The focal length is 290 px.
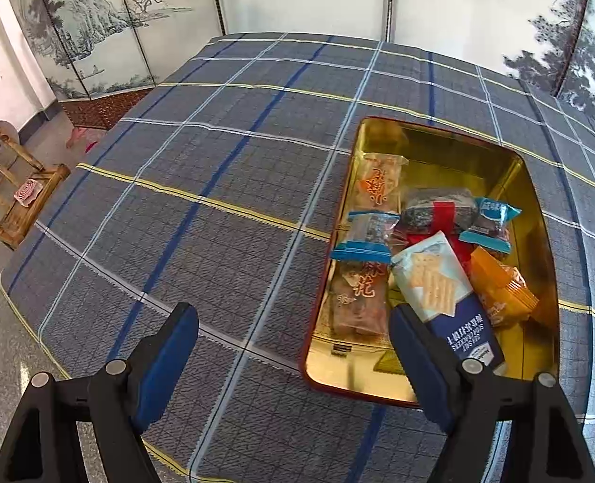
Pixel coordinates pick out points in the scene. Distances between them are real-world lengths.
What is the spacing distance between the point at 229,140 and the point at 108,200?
6.37 inches

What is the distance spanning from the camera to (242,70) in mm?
430

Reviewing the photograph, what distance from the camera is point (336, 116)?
33.5 centimetres

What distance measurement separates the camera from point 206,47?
0.536 meters

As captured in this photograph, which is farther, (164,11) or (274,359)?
(164,11)

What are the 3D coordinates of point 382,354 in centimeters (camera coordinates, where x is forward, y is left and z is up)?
(18.5, -5.9, -7.9)

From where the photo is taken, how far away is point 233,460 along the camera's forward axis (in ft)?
0.501

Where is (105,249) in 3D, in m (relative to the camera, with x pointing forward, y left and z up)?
(0.252, 0.196, -0.010)

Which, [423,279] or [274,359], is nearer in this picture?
[423,279]

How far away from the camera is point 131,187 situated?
0.296 meters

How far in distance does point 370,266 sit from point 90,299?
0.821 ft

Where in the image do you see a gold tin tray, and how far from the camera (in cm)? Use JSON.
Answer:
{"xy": [533, 211], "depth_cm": 19.7}

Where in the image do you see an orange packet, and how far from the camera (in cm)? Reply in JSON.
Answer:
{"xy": [502, 291], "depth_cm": 15.9}

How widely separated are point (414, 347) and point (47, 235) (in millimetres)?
401

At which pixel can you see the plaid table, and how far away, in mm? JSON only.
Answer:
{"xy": [219, 192], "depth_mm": 278}

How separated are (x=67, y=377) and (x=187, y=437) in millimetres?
131

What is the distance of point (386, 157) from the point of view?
26.4 cm

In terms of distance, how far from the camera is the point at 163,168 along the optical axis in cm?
30.4

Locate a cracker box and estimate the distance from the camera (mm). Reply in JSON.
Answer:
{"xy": [441, 287], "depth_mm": 173}

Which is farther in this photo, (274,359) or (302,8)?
(302,8)

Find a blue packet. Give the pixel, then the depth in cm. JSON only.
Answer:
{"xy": [493, 220], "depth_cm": 18.7}

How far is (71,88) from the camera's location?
1.123 meters

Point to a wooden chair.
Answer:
(0, 181)
